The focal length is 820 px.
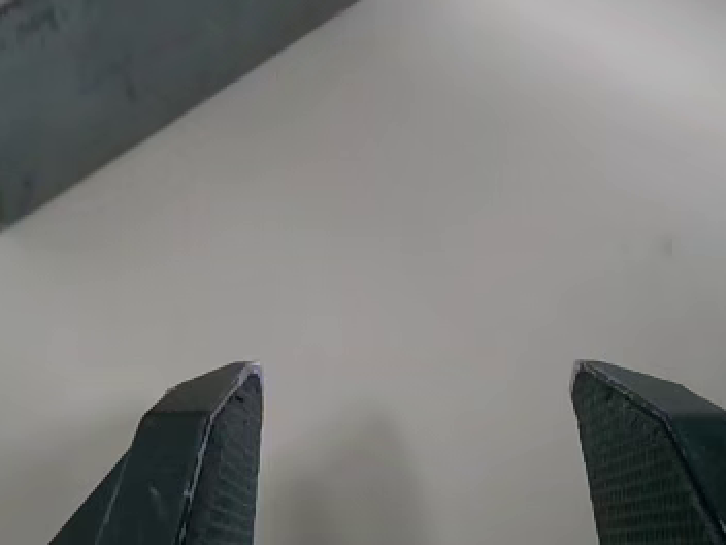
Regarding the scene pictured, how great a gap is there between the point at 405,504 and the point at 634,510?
0.049 m

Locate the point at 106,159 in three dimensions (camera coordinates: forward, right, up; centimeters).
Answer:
(17.6, -5.6, 2.4)

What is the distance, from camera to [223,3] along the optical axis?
17.9 cm

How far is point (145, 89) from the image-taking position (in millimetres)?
172

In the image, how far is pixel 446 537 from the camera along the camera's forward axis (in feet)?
0.400

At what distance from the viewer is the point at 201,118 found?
0.195m

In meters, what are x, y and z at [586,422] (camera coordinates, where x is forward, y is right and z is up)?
(0.101, 0.028, -0.019)

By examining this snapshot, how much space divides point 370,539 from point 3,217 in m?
0.095

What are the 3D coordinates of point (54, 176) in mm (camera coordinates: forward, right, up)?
(163, -62, 19)

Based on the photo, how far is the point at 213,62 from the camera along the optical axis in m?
0.187

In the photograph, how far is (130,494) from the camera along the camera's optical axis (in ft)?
0.225

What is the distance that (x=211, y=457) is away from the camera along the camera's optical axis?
0.249ft

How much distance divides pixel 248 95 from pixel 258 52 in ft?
0.035

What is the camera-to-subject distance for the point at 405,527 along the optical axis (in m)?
0.123

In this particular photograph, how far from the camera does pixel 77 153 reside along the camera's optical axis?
6.50 inches
